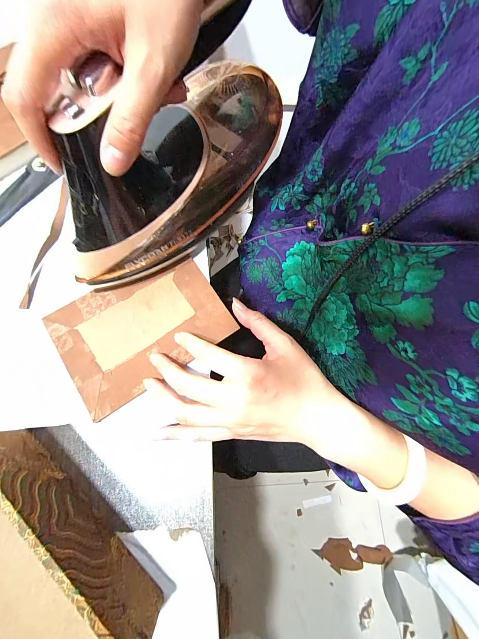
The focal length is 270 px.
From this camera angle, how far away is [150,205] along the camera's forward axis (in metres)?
0.222

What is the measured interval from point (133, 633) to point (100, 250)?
0.257 m

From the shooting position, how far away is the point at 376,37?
198mm

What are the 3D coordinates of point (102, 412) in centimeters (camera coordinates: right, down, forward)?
(-12.1, 8.1, 23.6)

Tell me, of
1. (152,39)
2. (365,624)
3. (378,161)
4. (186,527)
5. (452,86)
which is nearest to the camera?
(152,39)

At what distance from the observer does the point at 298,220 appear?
0.979 feet

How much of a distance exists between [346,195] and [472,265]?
11.4 cm

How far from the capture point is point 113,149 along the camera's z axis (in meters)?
0.161

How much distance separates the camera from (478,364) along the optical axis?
0.162 metres

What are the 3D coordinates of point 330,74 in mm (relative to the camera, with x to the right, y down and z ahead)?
(77, -207, 227)

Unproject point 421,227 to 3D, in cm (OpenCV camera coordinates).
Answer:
(11.4, -5.7, 16.9)

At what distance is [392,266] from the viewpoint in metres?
0.193

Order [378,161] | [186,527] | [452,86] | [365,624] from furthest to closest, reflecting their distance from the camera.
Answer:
[365,624] > [186,527] > [378,161] > [452,86]

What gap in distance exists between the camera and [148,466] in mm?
241

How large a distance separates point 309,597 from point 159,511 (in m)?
0.927

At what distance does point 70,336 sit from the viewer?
254mm

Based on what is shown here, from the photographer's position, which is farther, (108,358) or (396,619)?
(396,619)

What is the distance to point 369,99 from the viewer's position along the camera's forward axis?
7.67 inches

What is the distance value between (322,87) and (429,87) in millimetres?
102

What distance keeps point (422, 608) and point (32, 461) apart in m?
1.250

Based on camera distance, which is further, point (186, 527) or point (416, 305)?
point (186, 527)

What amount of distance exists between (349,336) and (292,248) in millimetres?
121
